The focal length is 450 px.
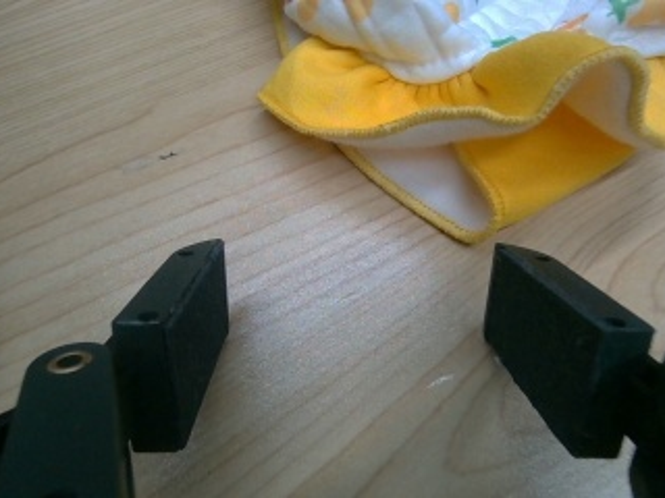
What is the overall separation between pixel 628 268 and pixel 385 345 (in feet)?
0.22

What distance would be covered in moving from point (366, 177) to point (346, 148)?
0.01m

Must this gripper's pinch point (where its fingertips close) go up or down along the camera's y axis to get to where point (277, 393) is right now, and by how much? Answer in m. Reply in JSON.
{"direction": "down", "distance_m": 0.025}

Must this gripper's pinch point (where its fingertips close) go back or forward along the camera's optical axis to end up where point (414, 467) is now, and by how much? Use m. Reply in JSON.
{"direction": "back", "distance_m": 0.020}

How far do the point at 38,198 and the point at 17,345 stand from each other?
4.3 cm

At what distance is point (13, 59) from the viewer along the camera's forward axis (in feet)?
0.49

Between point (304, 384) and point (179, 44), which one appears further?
point (179, 44)

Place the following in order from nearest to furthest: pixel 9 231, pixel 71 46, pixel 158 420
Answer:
pixel 158 420 < pixel 9 231 < pixel 71 46

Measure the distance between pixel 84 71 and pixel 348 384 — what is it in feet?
0.44

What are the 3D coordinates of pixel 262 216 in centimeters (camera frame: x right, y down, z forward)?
(-1.9, -0.9, 12.0)

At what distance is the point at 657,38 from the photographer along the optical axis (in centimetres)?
13.2

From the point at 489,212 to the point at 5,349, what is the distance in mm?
123

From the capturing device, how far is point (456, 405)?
0.10 metres

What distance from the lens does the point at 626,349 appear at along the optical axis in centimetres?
6.4

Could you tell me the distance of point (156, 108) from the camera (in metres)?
0.14

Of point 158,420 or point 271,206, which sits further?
point 271,206

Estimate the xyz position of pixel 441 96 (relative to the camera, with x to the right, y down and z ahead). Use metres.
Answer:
(0.031, -0.043, 0.127)

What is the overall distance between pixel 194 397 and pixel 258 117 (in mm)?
93

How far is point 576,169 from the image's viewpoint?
0.12m

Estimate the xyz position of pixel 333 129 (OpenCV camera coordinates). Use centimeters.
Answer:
(0.0, -3.0, 11.5)

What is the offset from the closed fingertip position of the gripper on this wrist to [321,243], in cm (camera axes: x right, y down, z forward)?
(-0.9, -0.8, 0.4)

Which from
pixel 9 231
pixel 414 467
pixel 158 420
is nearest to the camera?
pixel 158 420

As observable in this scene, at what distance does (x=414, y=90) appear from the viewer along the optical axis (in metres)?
0.13

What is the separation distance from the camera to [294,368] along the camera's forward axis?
0.332 ft

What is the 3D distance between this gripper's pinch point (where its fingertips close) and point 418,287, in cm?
1.6

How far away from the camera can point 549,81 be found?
0.10 metres

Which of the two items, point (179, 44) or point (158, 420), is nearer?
point (158, 420)
